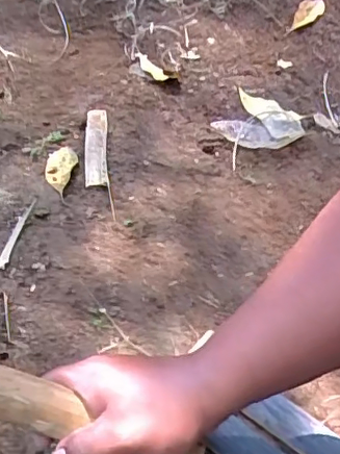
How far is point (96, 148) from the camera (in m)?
0.726
